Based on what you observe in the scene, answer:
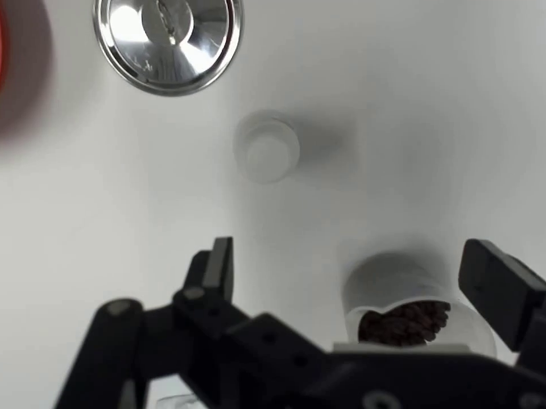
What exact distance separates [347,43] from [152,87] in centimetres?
13.7

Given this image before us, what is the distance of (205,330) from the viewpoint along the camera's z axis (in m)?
0.101

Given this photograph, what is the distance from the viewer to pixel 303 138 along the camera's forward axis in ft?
0.988

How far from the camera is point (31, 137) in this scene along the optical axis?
12.01 inches

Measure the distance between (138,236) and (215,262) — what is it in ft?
0.680

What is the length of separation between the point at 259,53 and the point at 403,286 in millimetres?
179

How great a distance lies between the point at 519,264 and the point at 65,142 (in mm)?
295

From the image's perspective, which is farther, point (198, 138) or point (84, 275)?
point (84, 275)

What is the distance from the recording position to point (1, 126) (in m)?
0.303

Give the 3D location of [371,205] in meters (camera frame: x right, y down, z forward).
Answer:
(0.073, 0.001, 0.312)

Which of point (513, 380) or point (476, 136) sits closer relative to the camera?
point (513, 380)

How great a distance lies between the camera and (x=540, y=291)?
125 millimetres

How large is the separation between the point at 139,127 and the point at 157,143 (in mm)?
17

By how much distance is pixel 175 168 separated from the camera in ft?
1.013

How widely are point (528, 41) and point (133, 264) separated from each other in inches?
12.71

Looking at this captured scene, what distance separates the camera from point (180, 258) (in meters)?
0.327

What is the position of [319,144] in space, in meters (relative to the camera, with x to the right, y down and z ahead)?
(0.034, -0.043, 0.301)

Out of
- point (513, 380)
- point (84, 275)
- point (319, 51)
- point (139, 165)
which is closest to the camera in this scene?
point (513, 380)

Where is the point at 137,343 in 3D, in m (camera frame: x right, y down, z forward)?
(-0.031, 0.032, 0.095)

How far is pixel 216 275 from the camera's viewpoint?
12.7 centimetres

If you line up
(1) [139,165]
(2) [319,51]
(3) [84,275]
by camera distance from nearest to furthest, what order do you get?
1. (2) [319,51]
2. (1) [139,165]
3. (3) [84,275]

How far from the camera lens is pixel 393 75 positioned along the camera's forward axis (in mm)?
287
